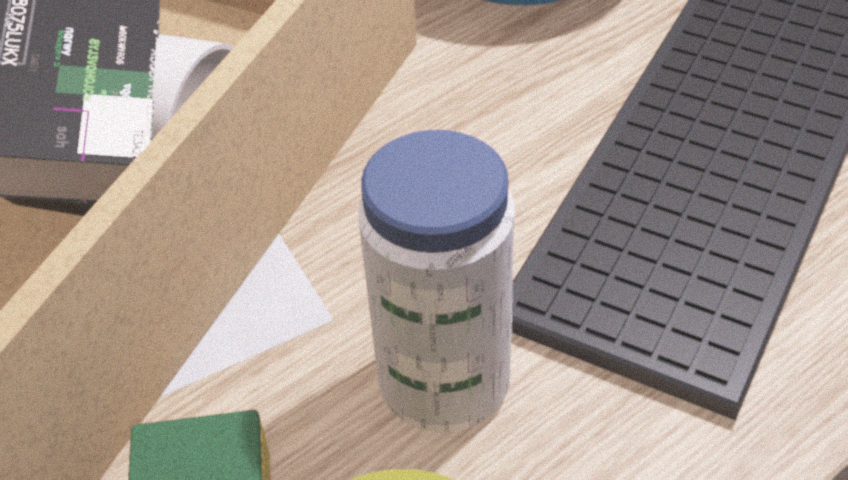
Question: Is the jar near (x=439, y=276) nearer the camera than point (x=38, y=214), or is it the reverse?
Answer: Closer: the jar near (x=439, y=276)

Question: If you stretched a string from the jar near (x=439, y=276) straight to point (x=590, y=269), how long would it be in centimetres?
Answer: Around 16.0 centimeters.

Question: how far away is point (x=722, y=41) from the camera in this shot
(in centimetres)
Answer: 71.9 centimeters.

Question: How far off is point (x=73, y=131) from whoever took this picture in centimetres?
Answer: It's 55.0 centimeters away.

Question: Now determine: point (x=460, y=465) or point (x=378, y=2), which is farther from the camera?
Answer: Point (x=378, y=2) sits farther back.

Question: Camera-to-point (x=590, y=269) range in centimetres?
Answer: I'd estimate 60.1 centimeters.

